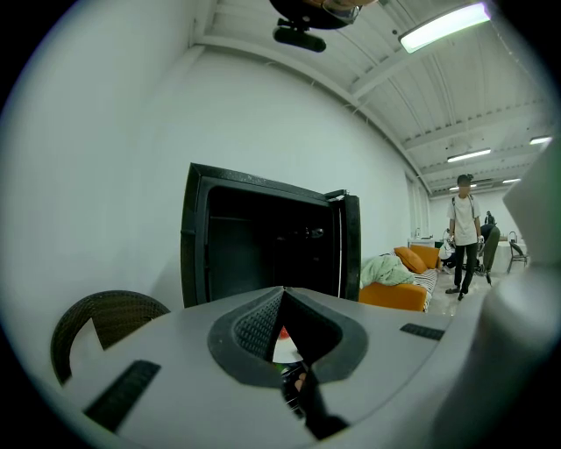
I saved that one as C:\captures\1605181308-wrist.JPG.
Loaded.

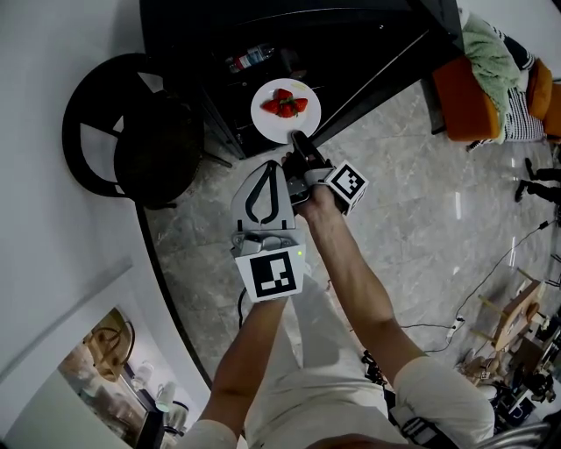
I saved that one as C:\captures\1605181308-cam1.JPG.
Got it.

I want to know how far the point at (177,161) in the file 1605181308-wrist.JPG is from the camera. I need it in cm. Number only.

61.3

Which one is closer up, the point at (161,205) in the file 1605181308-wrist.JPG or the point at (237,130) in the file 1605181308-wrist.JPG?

point at (161,205) in the file 1605181308-wrist.JPG

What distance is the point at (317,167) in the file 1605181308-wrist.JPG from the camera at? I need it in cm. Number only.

104.0

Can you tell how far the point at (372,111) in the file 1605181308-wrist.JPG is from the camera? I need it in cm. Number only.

140.7

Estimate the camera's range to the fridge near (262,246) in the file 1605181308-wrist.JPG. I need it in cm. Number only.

55.7

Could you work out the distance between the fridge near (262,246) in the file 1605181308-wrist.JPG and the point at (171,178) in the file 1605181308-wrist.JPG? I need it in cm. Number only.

64.8

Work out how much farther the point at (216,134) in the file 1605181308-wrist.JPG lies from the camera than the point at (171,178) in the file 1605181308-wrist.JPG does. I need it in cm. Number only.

11.1

